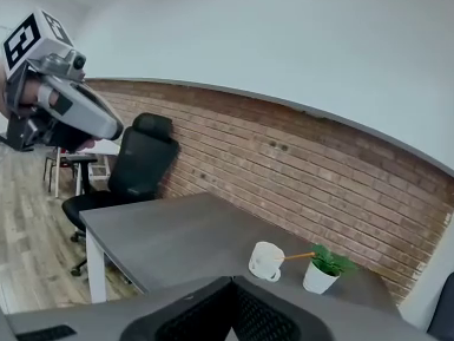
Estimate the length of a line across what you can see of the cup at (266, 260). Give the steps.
Physical size ≈ 9.1 cm
Endpoints: (252, 256), (280, 265)
Size in pixels = √((280 − 252)² + (265 − 256)²) = 29 px
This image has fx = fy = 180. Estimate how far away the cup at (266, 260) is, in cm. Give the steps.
Distance from the camera = focal length × physical size / size in pixels = 180 × 9.1 / 29 = 56.5 cm
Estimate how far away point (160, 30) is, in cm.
116.2
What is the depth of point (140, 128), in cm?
126.0
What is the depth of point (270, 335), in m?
0.074
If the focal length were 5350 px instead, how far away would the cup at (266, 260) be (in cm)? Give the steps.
Distance from the camera = focal length × physical size / size in pixels = 5350 × 9.1 / 29 = 1678.8 cm
